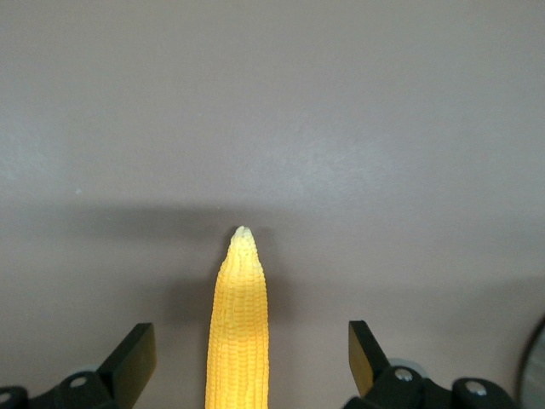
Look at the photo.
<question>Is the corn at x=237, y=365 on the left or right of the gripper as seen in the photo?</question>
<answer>Left.</answer>
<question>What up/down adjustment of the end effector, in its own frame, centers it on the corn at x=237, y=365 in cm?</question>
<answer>Down 6.2 cm.</answer>
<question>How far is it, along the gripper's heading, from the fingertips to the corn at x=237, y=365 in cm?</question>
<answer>Roughly 6.3 cm.</answer>
